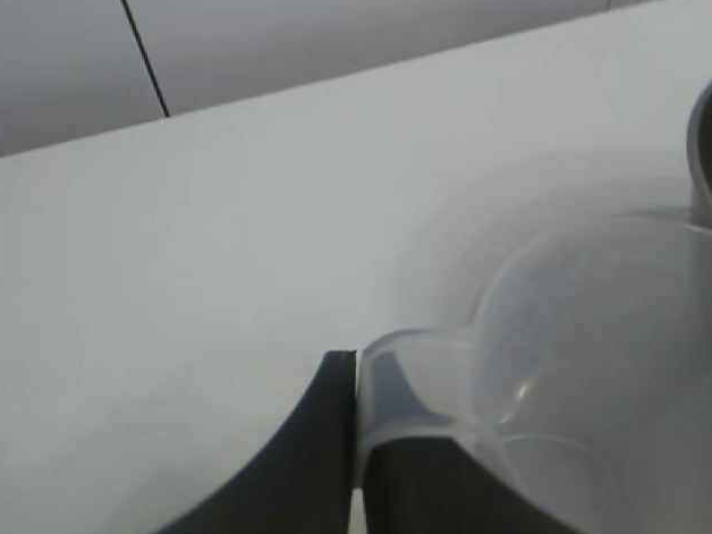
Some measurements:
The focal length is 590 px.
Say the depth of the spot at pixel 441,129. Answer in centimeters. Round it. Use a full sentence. Seen from the camera, the spot at pixel 441,129 lies at a depth of 34cm.
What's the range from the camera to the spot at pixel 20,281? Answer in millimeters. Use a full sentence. The camera is separated from the spot at pixel 20,281 by 294mm.
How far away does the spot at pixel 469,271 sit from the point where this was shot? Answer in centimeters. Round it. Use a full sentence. Relative to the camera, the spot at pixel 469,271 sits at a depth of 26cm.
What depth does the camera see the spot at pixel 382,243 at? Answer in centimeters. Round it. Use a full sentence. Looking through the camera, the spot at pixel 382,243 is about 28cm away.
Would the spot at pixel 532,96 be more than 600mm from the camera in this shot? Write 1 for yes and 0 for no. 0
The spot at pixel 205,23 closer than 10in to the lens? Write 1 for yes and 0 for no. 0
